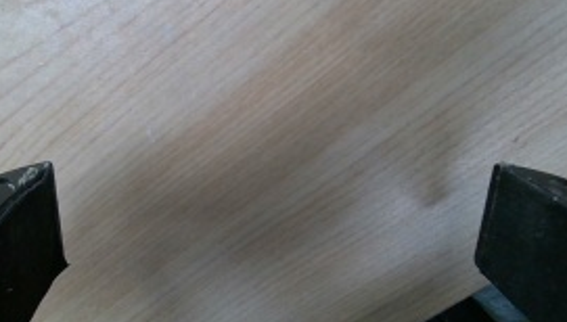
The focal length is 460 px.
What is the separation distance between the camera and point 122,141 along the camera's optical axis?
109 millimetres

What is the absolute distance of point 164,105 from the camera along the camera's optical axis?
0.107 metres

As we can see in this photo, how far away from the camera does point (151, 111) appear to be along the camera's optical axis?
107 mm

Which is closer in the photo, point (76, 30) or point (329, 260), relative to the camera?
point (76, 30)

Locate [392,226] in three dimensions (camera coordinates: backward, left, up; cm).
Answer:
(-11.9, -2.7, -1.7)

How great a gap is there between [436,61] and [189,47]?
0.182ft

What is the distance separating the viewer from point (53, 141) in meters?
0.108

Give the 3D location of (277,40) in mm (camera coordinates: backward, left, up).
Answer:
(-104, 2, 27)

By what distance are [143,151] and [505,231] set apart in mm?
80

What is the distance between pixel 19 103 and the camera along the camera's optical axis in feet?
0.345

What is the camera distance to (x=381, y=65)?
107mm

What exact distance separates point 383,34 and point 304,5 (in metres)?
0.019

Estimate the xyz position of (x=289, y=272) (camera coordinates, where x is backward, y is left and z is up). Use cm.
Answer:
(-12.2, -0.1, -3.0)

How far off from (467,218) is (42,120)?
10.8 centimetres

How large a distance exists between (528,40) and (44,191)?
0.346ft

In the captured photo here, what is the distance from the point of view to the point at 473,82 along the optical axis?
0.109 meters

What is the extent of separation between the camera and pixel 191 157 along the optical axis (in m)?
0.111

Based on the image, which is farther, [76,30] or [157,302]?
[157,302]

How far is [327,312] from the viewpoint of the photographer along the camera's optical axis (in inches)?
4.96

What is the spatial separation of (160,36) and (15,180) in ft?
0.150
